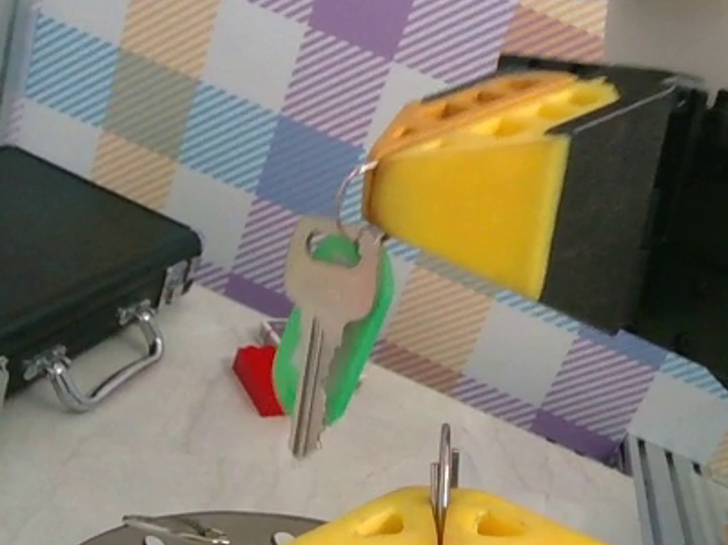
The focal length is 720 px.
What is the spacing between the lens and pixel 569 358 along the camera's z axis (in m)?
0.69

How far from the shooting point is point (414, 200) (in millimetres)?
142

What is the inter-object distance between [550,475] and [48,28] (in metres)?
0.65

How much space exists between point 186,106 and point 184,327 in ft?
0.80

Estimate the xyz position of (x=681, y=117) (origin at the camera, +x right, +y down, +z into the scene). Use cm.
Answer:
(7.7, -3.8, 16.6)

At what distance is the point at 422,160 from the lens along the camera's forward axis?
0.458 feet

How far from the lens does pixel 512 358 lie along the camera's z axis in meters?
0.71

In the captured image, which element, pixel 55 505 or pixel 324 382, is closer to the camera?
pixel 324 382

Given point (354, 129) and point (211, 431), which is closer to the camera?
point (211, 431)

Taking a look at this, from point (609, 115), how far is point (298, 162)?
1.934 ft

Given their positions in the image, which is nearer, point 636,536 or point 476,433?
point 636,536

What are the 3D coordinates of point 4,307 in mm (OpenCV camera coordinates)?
(-212, 21, 444)

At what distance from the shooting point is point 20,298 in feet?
1.50

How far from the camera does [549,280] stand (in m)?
0.15

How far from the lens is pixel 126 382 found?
0.52m

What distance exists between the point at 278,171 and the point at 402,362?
232mm

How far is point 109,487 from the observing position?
0.43 m
